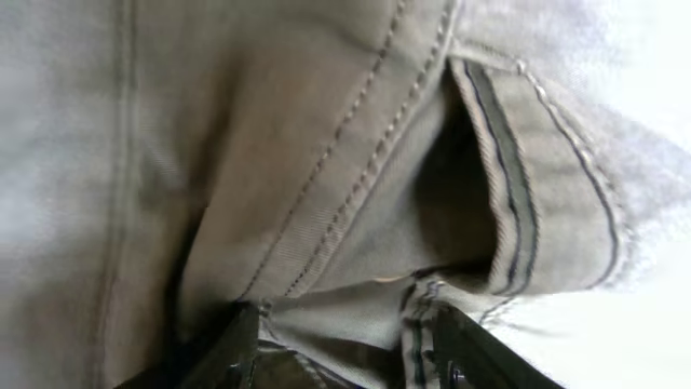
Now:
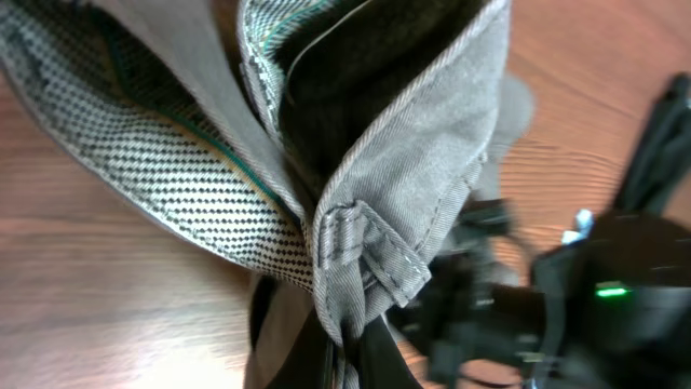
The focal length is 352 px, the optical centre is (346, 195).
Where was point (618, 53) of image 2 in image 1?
out of view
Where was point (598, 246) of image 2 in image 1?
moved
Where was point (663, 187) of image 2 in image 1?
out of view
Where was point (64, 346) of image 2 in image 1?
out of view
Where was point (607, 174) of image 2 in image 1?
out of view
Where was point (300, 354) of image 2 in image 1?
on the gripper
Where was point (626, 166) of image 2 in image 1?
out of view
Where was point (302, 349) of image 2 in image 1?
on the gripper
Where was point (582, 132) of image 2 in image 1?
out of view
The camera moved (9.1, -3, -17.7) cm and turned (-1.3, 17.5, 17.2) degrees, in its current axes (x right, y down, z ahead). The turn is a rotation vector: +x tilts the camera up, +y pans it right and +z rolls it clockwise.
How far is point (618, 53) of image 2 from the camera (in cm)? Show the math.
In image 1: out of view, so can't triangulate
Depth ≈ 55.8 cm
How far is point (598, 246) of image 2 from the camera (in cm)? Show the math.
In image 1: it moved, so can't triangulate
Depth ≈ 18.4 cm
